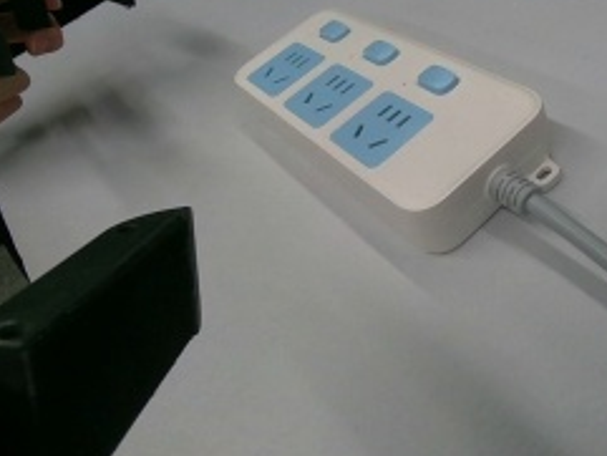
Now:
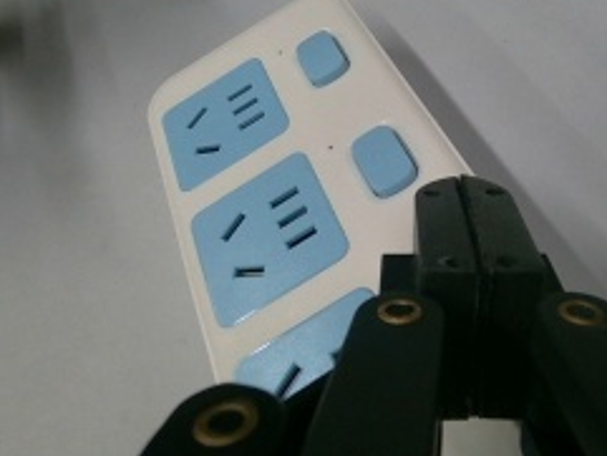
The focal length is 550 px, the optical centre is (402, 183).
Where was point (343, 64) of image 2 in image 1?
[348, 29]
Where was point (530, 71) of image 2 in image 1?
[442, 32]
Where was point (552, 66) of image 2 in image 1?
[453, 27]
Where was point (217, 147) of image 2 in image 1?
[288, 77]
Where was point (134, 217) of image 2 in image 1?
[224, 156]
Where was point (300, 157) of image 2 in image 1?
[337, 66]
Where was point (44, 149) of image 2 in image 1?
[140, 150]
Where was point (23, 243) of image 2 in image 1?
[145, 193]
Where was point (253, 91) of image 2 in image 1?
[300, 53]
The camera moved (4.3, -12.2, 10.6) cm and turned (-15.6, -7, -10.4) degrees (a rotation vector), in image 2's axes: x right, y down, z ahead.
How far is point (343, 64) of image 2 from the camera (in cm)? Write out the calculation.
In image 1: (348, 29)
Lens distortion: small
With the camera's turn undone = (348, 29) rotated by (15.6, 7, 10.4) degrees = (460, -152)
Shift in y = -152 - 64 = -216 px
Pixels from centre = -152 - 183 = -335 px
Depth = (focal length * move down - pixels from centre * move ahead) / shift = (550 * (-12.2) - (-335) * 10.6) / (-216) = (-6710 - (-3551)) / (-216) = -3159 / (-216) = 14.6 cm
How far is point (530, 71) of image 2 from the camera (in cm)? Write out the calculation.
In image 1: (442, 32)
Lens distortion: small
With the camera's turn undone = (442, 32) rotated by (15.6, 7, 10.4) degrees = (566, -133)
Shift in y = -133 - 71 = -204 px
Pixels from centre = -133 - 183 = -316 px
Depth = (focal length * move down - pixels from centre * move ahead) / shift = (550 * (-12.2) - (-316) * 10.6) / (-204) = (-6710 - (-3349.6)) / (-204) = -3360.4 / (-204) = 16.5 cm
